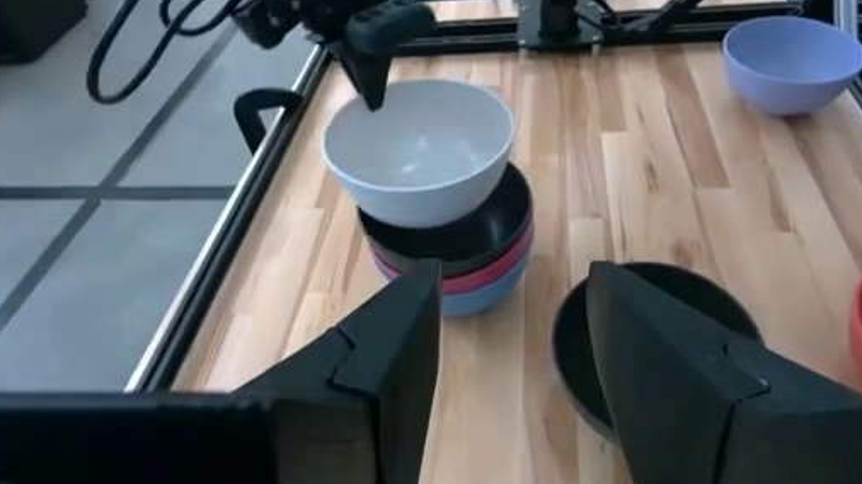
approach-axis distance from the fingertips to the black round bowl at pixel (680, 282) ... 30.4 cm.
the white bowl at pixel (414, 154) left/right from fingers ... Left 6.3 cm.
side shift to align with the black round bowl at pixel (680, 282) ... Right 15.8 cm.
forward distance from the fingertips along the tool axis to the white bowl at pixel (414, 154) ... 36.5 cm.
